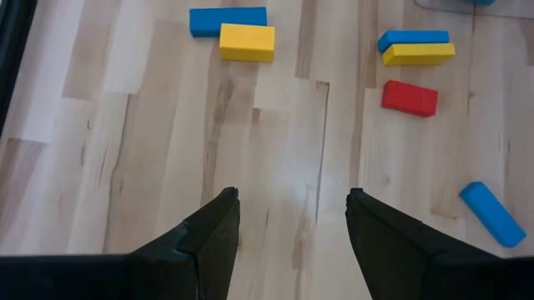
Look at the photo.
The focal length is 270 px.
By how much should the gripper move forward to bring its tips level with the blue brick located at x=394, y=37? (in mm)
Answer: About 245 millimeters
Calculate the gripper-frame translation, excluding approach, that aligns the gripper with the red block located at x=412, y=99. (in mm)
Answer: Right 157 millimeters, up 6 millimeters
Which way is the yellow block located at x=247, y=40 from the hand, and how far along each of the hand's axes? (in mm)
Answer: Left 35 millimeters, up 70 millimeters, forward 226 millimeters
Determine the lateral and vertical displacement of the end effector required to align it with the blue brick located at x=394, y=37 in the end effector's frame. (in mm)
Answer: Right 135 millimeters, up 75 millimeters
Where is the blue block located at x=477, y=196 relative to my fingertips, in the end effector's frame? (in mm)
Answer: Right 226 millimeters, down 95 millimeters, forward 173 millimeters
